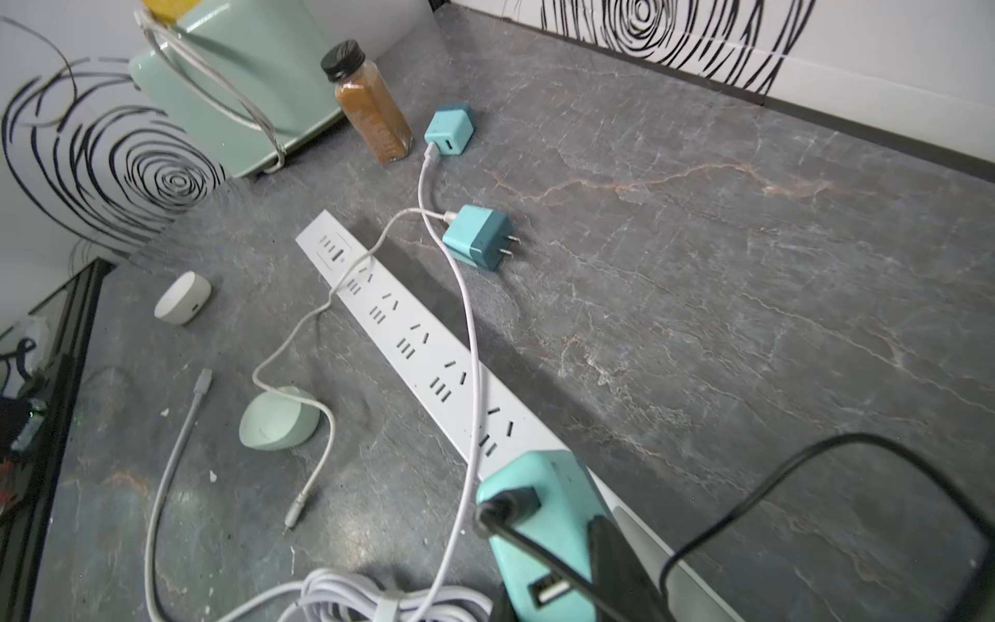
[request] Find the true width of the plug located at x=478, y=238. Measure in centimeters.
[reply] 5.7 cm
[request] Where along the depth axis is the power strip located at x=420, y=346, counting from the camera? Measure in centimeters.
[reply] 25.4 cm
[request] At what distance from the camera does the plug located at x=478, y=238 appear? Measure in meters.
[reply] 0.276 m
